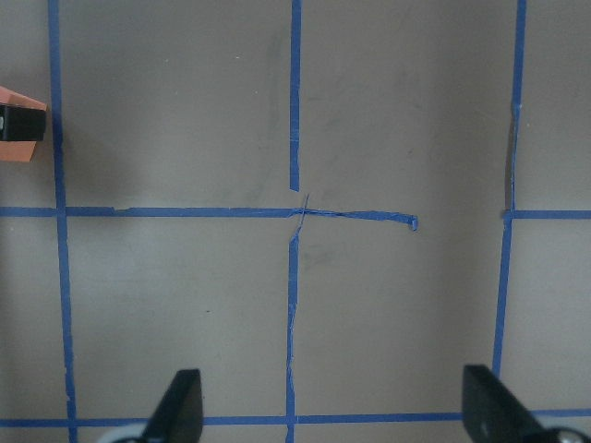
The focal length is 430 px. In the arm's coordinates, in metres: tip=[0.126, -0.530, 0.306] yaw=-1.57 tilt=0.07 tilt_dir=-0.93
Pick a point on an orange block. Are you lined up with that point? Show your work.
Orange block: pixel (13, 151)
Going straight down, the gripper lands at: (294, 260)
Offset right in the image ≈ -0.268 m
Offset up in the image ≈ 0.116 m
Image right, in the arm's axes = (cos(yaw), sin(yaw)) = (cos(-1.57), sin(-1.57)) = (0.001, -1.000)
Image up, in the arm's axes = (-sin(yaw), cos(yaw)) = (1.000, 0.001)
Move = offset right × image right + offset up × image up = -0.268 × (0.001, -1.000) + 0.116 × (1.000, 0.001) = (0.116, 0.268) m
New position = tip + move = (0.126, -0.530) + (0.116, 0.268) = (0.242, -0.262) m
Distance to move = √(0.116² + 0.268²) = 0.292 m
Lined up (within 0.02 m)? 0.292 ≥ 0.02, so no
